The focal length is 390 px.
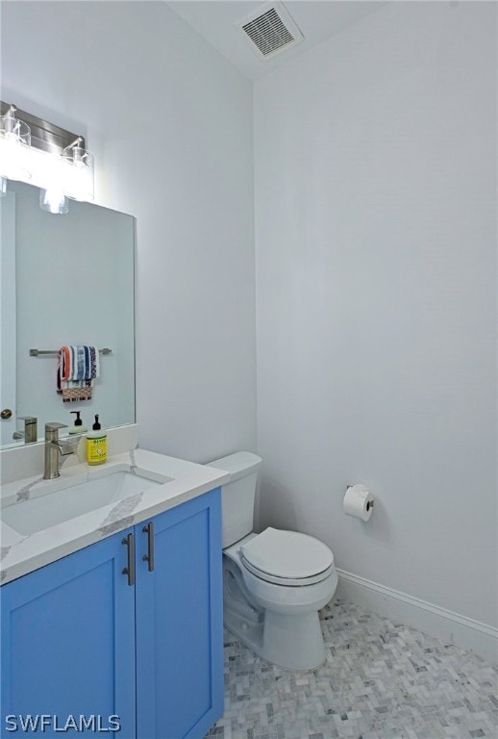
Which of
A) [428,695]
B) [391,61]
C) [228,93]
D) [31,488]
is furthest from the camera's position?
[228,93]

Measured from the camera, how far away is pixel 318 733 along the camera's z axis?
130 centimetres

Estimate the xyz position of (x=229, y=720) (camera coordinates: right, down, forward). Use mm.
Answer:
(-68, 1217, 1348)

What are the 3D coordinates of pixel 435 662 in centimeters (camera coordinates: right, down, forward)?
(77, 120, 160)

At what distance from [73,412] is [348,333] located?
132 cm

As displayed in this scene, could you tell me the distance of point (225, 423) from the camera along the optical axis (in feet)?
6.92

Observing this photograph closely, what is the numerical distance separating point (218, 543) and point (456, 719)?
1.04m

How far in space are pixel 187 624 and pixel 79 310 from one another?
1.14 meters

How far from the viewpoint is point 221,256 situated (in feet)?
6.81

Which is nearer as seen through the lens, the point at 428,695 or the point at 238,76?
the point at 428,695

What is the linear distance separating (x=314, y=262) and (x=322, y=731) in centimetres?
195

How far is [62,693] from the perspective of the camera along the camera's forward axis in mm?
873

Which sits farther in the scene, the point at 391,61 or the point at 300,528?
the point at 300,528

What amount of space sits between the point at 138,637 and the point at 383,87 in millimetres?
2364

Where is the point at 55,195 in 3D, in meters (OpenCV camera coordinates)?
(-0.68, -0.61, 1.37)

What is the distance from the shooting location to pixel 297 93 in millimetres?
2107

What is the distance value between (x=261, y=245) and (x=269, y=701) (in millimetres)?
2134

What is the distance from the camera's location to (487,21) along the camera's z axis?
61.0 inches

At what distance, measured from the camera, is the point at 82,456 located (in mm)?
1442

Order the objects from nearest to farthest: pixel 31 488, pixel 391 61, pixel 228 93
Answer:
pixel 31 488
pixel 391 61
pixel 228 93

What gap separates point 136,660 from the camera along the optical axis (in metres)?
1.03

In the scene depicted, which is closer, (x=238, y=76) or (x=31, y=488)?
(x=31, y=488)

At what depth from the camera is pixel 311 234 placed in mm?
2080
